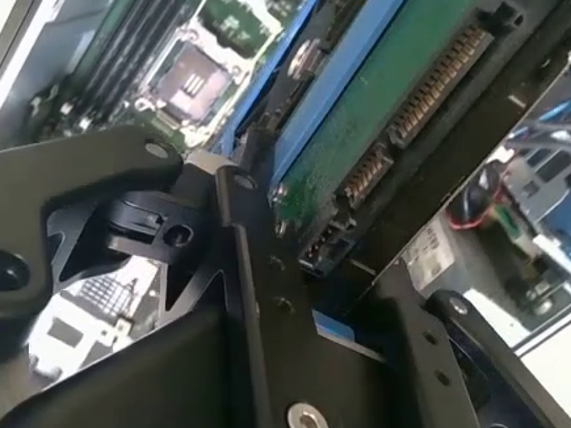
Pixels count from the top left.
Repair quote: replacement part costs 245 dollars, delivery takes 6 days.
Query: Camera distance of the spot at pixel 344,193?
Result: about 4.3 inches
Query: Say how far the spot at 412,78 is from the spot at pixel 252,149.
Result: about 2.1 inches
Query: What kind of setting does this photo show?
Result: It shows a cluttered area of electronics, with circuit boards and computer parts in the background.
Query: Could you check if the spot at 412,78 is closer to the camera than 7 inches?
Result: yes
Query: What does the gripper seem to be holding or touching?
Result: It seems to be gripping a piece of computer hardware that has a row of connectors along its edge.
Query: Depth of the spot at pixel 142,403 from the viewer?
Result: about 2.6 inches
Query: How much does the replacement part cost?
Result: 245 dollars
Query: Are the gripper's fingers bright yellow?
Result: No, they're black.
